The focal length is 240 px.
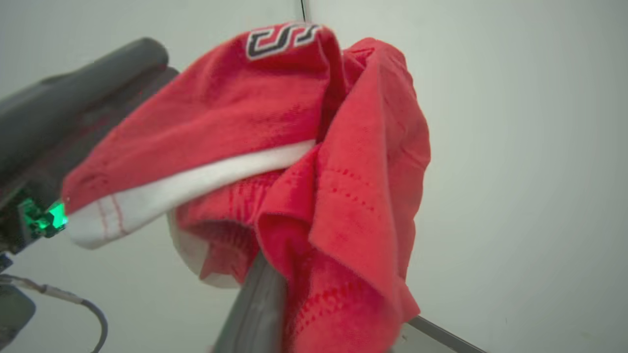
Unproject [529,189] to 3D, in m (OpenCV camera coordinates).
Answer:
(0.377, -0.011, 0.409)

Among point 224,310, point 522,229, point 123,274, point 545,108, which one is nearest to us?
point 545,108

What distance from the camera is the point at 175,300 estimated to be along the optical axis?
1.918 ft

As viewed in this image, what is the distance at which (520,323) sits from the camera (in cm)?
48.0

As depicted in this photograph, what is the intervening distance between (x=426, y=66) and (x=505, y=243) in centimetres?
39.4

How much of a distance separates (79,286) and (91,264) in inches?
1.98

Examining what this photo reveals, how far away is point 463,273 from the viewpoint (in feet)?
1.822

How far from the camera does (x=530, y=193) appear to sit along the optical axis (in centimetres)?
40.9

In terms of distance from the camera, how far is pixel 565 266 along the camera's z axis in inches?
15.52

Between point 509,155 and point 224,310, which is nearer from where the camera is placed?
point 509,155

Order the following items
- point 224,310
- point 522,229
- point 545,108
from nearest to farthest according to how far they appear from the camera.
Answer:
point 545,108, point 522,229, point 224,310

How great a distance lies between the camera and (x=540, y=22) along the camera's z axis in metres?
0.334

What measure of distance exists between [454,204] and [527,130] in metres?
0.197

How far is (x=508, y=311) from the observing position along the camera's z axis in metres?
0.494

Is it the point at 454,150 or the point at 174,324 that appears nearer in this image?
the point at 454,150

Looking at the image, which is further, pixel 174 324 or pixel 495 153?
pixel 174 324

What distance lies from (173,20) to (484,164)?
0.736 metres

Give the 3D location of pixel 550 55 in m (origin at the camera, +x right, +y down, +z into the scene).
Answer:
(0.352, -0.211, 0.336)

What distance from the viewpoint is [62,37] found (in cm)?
41.5

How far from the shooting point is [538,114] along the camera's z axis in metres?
0.369

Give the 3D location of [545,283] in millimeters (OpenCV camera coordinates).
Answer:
(429, 164, 426)

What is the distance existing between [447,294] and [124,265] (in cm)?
77.9

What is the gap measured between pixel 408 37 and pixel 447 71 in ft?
0.399
